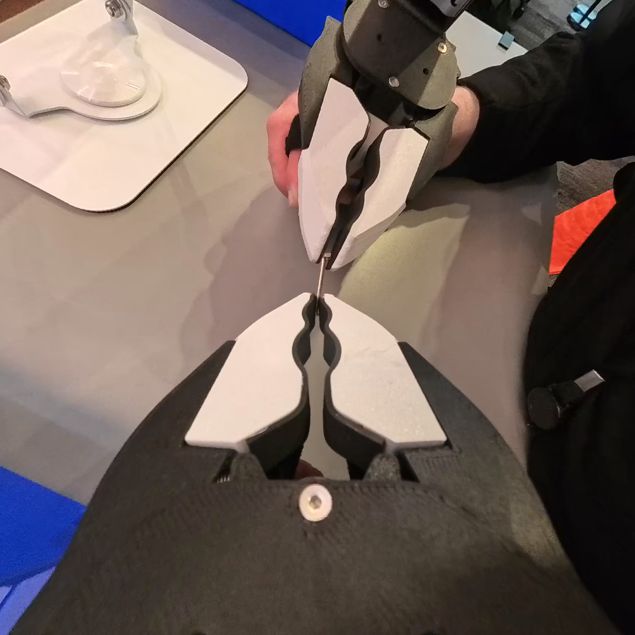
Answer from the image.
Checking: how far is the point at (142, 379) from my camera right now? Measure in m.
0.179 metres
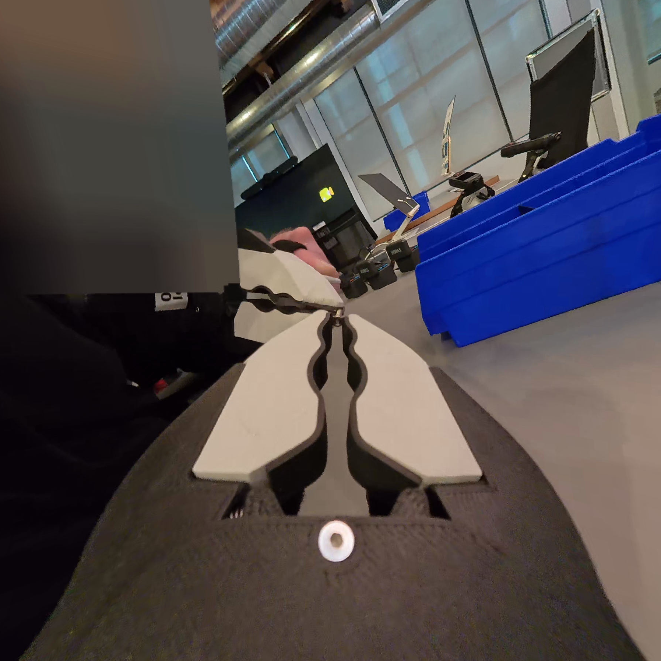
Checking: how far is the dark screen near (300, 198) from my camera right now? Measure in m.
3.846 metres
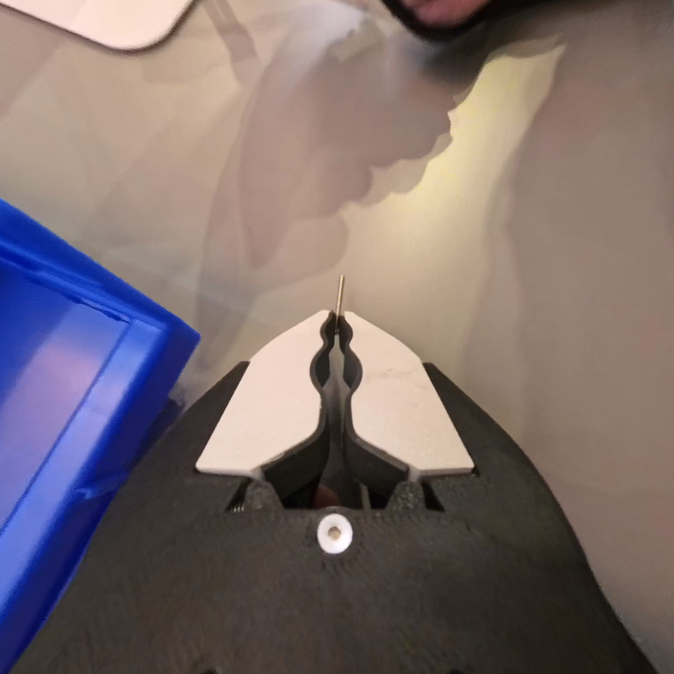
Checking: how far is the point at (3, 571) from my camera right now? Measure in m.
0.084 metres
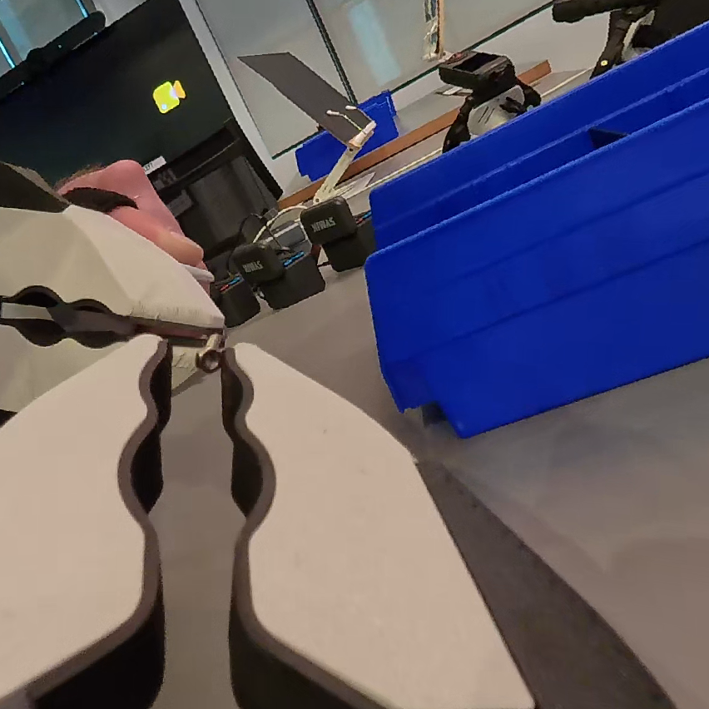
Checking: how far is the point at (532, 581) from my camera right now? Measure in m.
0.083 metres
